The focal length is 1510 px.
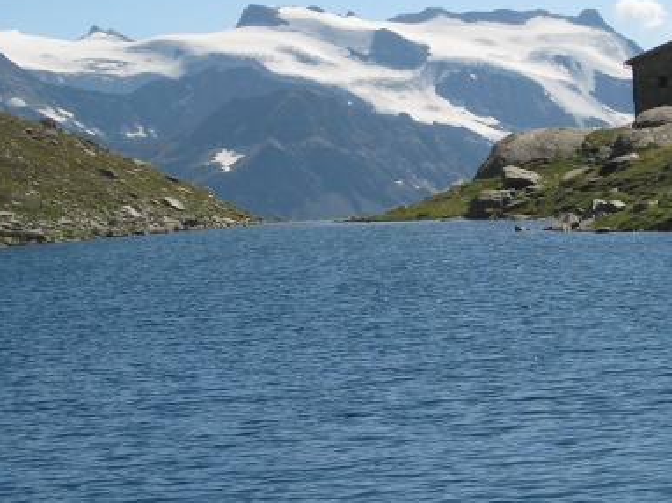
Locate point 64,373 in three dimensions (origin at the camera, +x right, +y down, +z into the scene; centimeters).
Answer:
(-1089, 490, 6178)

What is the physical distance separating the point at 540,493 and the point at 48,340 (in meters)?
43.4

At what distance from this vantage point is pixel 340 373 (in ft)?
189

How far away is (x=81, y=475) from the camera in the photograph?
133 feet

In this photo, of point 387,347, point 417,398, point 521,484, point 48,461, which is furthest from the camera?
point 387,347

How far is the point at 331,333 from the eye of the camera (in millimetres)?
72552

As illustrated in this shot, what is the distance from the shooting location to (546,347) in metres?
62.2

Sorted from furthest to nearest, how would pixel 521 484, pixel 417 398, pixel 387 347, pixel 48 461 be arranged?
pixel 387 347
pixel 417 398
pixel 48 461
pixel 521 484

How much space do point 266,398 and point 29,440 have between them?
29.7 ft

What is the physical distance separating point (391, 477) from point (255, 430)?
8832 mm

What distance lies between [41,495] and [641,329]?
3435 cm

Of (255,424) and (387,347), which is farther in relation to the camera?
(387,347)

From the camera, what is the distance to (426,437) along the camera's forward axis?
4319 centimetres

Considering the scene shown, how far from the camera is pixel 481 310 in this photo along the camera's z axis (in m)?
79.0

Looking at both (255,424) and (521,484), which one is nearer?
(521,484)

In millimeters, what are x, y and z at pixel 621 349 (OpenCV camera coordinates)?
(11392, 3905, 59805)

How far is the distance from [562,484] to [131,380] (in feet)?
86.6

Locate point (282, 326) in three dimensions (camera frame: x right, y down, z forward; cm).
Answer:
(-269, 378, 7710)

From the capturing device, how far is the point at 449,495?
35.6 meters

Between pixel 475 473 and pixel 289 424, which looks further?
pixel 289 424

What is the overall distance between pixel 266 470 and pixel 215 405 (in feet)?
38.6

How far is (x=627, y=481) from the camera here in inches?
1410

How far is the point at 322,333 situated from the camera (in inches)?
2865
